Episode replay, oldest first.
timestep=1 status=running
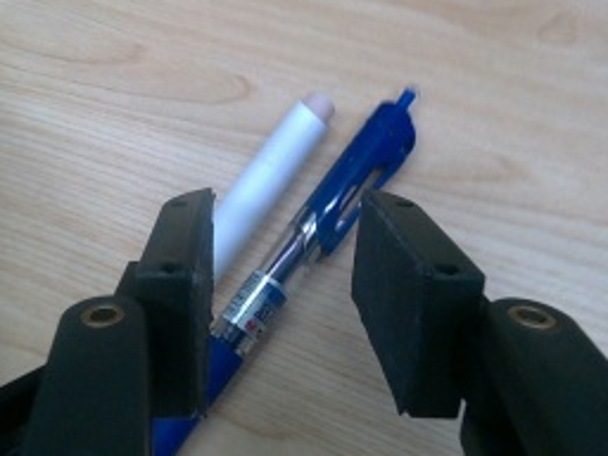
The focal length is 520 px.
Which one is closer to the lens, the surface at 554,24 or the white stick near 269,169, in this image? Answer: white stick near 269,169
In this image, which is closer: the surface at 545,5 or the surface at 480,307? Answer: surface at 480,307
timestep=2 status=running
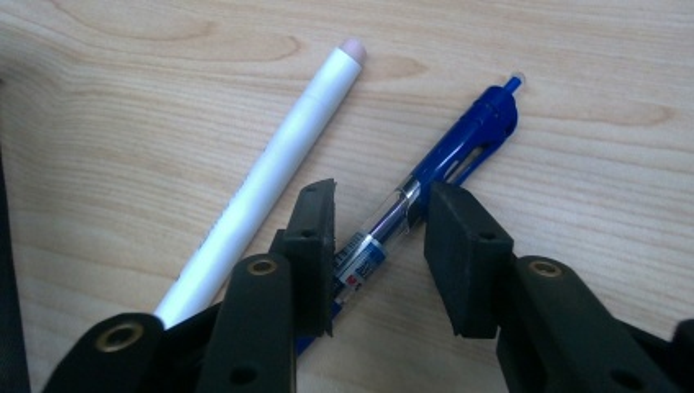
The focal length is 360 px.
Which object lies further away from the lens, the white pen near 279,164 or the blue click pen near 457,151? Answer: white pen
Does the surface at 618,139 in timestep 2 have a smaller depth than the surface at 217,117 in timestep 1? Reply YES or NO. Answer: YES
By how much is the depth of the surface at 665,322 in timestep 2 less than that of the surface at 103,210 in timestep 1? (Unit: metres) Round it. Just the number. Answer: 0.05
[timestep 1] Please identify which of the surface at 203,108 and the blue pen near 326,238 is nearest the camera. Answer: blue pen near 326,238
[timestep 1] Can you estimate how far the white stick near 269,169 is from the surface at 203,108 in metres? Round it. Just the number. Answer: 0.04
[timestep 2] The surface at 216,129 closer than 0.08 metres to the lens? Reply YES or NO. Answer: NO
